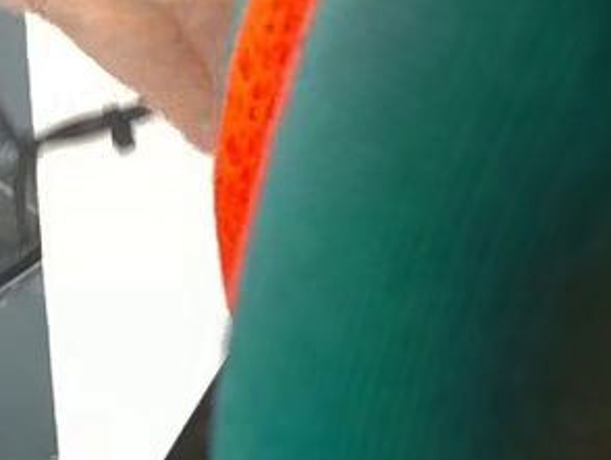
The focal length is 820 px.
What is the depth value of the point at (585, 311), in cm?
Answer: 5.6 cm from the camera.
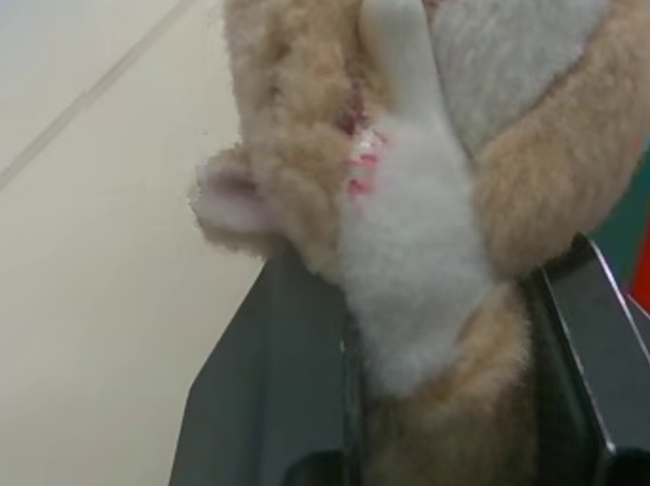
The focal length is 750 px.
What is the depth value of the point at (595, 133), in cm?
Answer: 7.0 cm from the camera.
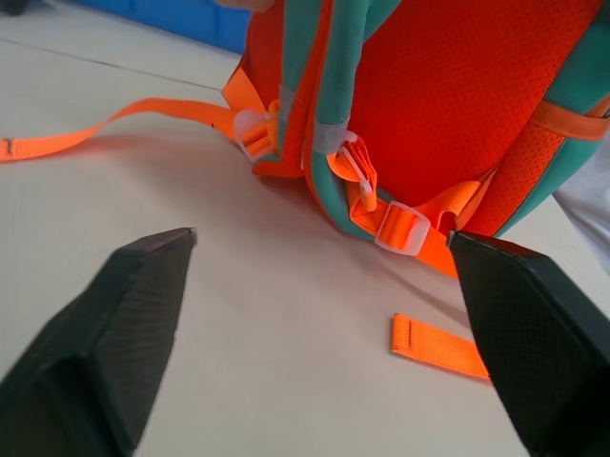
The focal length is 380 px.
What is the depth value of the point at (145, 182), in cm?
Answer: 23.0 cm from the camera.
